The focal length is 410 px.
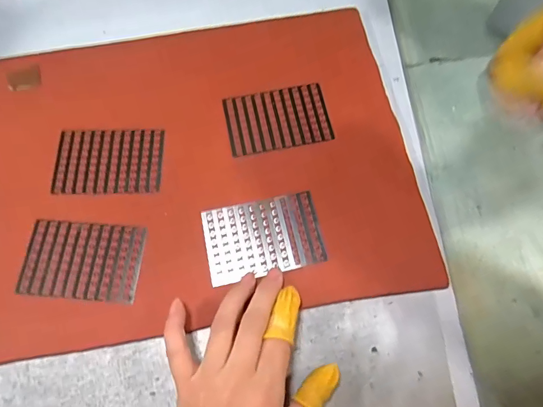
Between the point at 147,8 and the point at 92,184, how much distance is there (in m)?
0.195

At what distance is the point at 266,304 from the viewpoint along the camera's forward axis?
0.873 ft

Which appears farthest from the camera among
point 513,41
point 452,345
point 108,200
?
point 108,200

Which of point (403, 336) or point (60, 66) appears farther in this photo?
point (60, 66)

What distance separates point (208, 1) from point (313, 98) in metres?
0.157

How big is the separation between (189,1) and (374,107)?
0.213m

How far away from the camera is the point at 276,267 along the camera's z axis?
0.959 feet

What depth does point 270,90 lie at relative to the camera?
0.347 metres

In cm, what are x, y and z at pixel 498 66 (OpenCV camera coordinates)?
(12.9, -7.8, 23.1)

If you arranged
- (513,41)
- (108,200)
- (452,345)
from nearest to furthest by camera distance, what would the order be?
(513,41) < (452,345) < (108,200)

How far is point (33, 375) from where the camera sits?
0.277m

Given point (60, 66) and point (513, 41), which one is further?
point (60, 66)

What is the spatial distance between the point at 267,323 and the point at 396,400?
103mm

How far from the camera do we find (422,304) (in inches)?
11.52

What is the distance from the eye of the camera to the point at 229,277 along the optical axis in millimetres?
291

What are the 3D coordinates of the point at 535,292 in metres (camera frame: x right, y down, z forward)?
(0.195, 0.066, 0.299)

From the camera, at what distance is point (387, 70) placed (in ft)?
1.193

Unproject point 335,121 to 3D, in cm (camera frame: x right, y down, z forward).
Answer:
(5.3, -6.8, 33.5)

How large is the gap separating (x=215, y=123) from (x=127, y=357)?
18.9 centimetres

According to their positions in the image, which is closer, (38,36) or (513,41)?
(513,41)

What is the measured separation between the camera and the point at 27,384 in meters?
0.275

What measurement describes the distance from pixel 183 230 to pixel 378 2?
0.288 m

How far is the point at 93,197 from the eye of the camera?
0.312 meters
